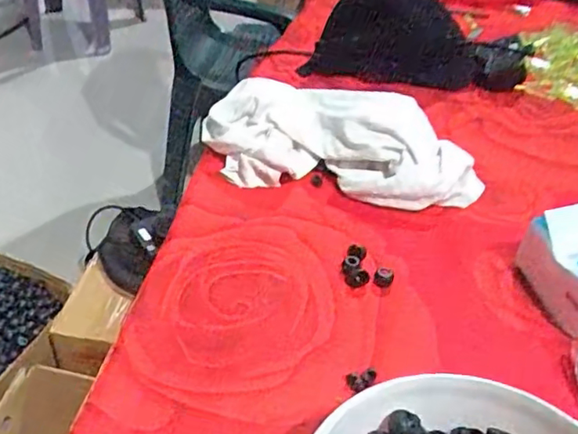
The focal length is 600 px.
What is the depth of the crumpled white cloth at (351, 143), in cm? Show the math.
Edges: (201, 124), (474, 162)
Actual span: about 26.2 cm
Span in pixels = sqrt((474 - 201)^2 + (162 - 124)^2) = 276 px
Distance from the camera = focal length * actual span / span in pixels = 600 * 26.2 / 276 = 57.0 cm
